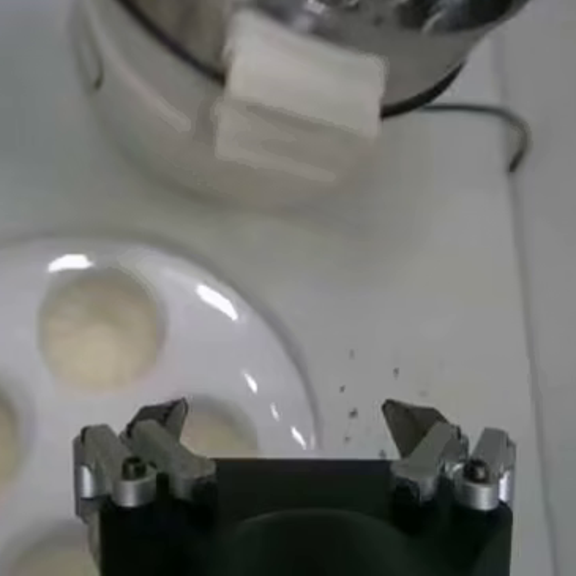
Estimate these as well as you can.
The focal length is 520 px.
the baozi at (100, 329) real width (millimeters): 83
